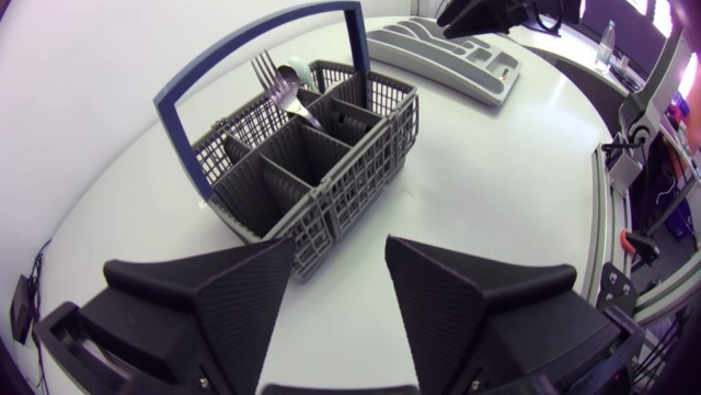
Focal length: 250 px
What's the distance from my viewpoint to the basket located at (312, 154)?

Approximately 26.1 cm.

Does the camera see the surface at (402, 85) at a greater distance than the organizer located at (445, 44)?

Nope.

Camera-to-surface at (260, 288) range?

Approximately 7.4 cm.

